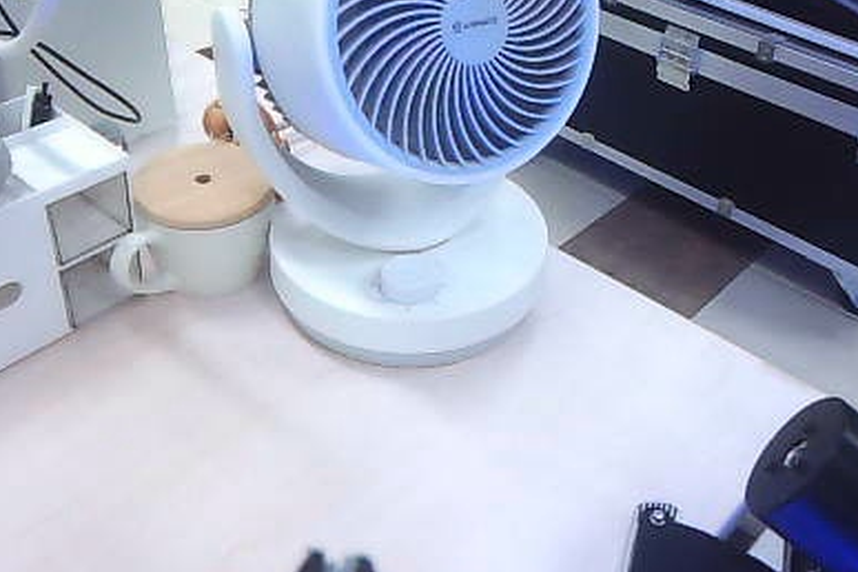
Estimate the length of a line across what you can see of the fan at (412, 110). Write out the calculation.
Real size ≈ 22.3 cm
Endpoints: (234, 126), (577, 96)
Size in the image = sqrt((577 - 234)^2 + (126 - 96)^2) = 344 px
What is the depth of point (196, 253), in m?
0.708
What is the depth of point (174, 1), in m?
2.927
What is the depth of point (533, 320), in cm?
73.8
